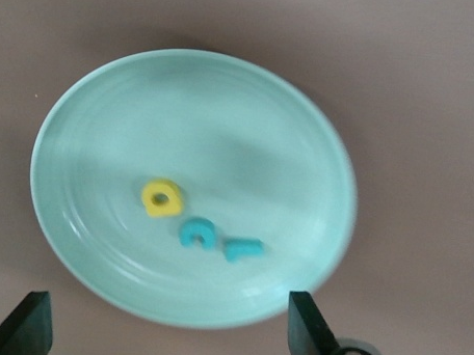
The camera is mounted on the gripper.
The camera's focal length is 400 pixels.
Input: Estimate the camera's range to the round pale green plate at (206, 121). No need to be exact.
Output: The round pale green plate at (206, 121) appears at a camera distance of 0.25 m.
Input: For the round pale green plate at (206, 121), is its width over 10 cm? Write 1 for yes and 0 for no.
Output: 1
